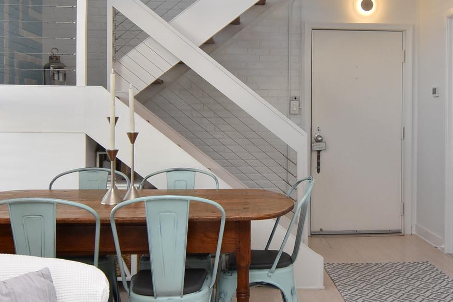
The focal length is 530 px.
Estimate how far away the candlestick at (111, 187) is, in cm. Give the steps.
Edges: (115, 149), (108, 205)
Physical size ≈ 27.6 cm
Apparent size = √((115 − 108)² + (205 − 149)²) = 56 px
Depth = focal length × physical size ÷ apparent size = 530 × 27.6 ÷ 56 = 261.2 cm
